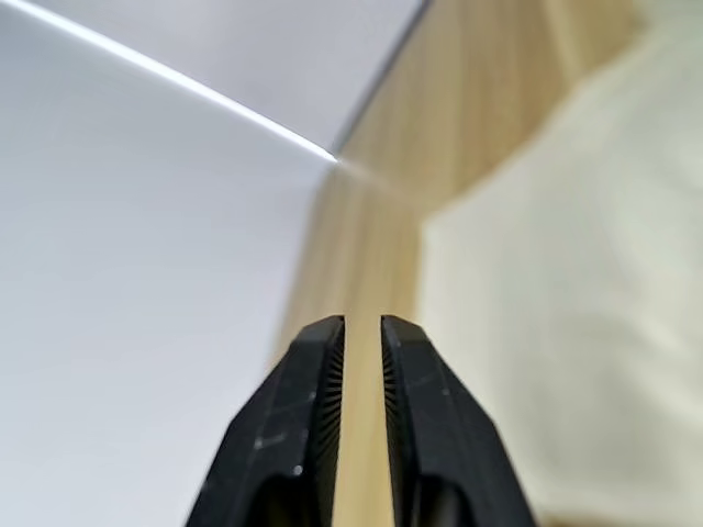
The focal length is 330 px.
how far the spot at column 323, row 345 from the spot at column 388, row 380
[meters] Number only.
0.016
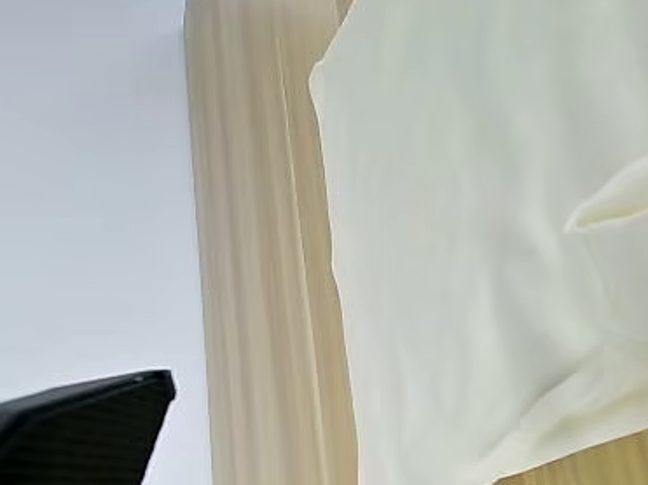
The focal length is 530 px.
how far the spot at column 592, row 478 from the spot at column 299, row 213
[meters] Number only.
0.327
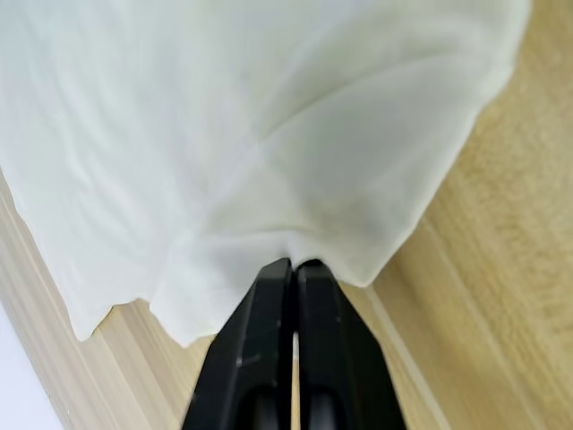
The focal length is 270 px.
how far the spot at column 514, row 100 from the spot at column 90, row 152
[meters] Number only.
0.228
